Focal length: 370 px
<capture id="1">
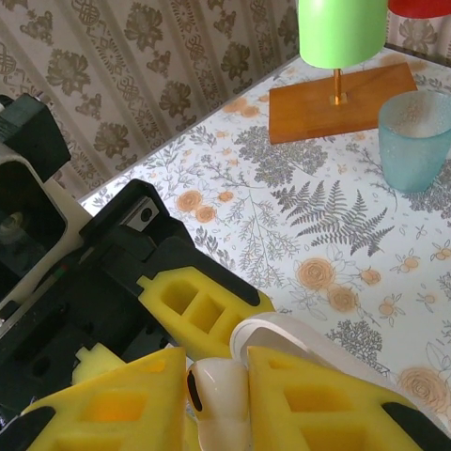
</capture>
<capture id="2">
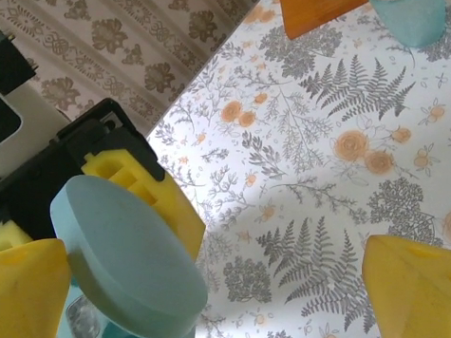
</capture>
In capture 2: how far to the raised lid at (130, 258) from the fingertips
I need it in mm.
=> 23 millimetres
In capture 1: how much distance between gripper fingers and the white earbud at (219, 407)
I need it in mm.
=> 12 millimetres
